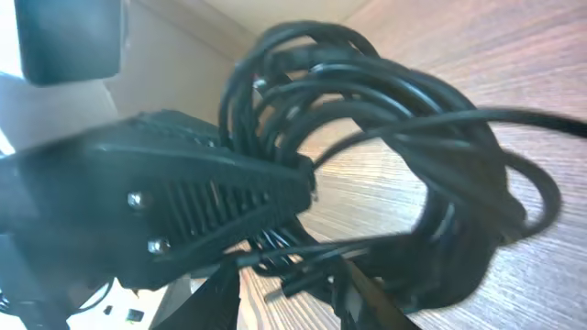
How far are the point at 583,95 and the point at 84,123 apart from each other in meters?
0.292

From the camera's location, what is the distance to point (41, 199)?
0.302 ft

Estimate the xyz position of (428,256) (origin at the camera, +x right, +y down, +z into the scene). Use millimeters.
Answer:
(41, 27, 88)

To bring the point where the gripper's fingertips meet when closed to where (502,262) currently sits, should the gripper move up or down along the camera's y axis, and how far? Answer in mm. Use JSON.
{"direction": "down", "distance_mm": 32}

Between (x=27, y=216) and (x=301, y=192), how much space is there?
0.087 meters

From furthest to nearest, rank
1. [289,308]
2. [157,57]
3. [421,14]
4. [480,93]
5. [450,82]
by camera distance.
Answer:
[157,57] > [421,14] > [289,308] > [450,82] > [480,93]

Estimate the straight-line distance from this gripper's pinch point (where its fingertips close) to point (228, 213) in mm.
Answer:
32

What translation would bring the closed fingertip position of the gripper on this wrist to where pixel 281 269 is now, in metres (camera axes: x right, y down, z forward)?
(-0.003, 0.006, 0.020)

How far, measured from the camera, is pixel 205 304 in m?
0.063

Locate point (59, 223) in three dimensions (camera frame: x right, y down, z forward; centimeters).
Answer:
(-7.8, 2.0, 9.9)

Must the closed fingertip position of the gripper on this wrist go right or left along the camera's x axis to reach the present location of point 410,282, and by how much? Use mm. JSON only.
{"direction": "right", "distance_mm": 38}

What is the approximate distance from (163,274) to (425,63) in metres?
0.370

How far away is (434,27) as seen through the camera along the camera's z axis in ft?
1.248

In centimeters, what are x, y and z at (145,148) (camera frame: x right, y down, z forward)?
(-4.8, -0.5, 9.9)

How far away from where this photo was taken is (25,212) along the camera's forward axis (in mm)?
90

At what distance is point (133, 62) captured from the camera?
2.740 ft

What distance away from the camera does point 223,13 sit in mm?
883

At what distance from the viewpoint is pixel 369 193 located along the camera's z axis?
0.352 metres

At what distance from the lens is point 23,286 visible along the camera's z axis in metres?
0.097

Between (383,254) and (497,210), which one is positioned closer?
(497,210)

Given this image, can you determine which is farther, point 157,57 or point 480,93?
point 157,57

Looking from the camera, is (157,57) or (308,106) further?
(157,57)

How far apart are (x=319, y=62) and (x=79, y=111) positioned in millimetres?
91

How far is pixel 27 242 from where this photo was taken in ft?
0.311

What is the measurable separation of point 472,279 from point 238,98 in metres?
0.087

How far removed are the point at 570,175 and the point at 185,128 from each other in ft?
0.756

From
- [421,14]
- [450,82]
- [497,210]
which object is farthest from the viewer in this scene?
[421,14]
